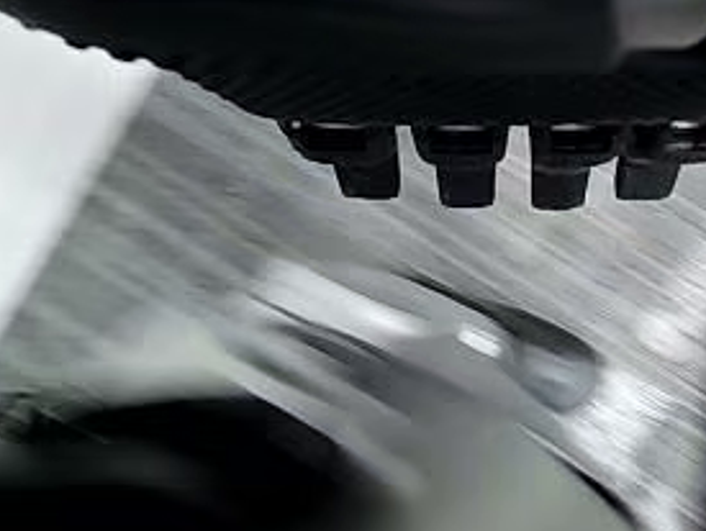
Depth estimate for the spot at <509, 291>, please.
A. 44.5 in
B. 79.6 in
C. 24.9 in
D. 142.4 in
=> C.
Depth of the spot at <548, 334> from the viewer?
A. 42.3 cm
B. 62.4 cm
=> B.
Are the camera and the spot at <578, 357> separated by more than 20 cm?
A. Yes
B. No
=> A.
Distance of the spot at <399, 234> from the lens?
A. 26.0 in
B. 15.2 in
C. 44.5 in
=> A.
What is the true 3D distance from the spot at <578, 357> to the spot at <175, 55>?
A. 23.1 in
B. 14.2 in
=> A.
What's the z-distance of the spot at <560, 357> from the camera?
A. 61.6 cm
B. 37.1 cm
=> A.
